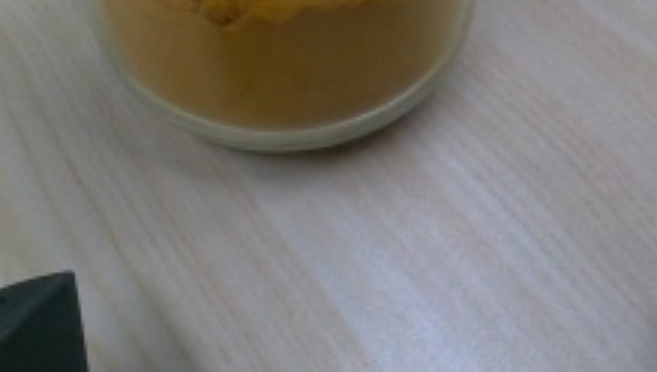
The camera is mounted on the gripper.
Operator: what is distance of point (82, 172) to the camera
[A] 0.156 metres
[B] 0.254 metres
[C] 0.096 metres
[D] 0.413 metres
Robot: A
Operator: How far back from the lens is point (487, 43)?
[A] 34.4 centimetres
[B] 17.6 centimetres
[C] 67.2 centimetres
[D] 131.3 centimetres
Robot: B
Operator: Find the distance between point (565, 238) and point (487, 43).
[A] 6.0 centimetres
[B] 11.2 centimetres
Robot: A
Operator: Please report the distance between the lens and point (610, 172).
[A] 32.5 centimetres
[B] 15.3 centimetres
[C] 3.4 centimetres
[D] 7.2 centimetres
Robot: B
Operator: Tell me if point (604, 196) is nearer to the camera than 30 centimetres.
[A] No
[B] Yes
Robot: B
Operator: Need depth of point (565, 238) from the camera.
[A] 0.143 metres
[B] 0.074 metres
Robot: A
